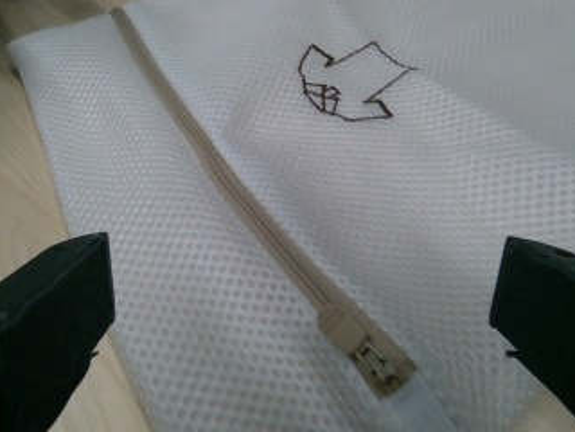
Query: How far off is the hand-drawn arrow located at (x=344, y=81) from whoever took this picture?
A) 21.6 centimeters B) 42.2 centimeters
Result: A)
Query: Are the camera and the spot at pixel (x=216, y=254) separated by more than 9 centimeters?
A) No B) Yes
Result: B)
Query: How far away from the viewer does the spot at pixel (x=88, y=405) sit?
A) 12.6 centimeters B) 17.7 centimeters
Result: A)
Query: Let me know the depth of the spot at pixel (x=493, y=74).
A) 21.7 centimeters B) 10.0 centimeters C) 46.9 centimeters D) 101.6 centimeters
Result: A)
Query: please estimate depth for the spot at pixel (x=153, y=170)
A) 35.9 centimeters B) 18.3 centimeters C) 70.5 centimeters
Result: B)
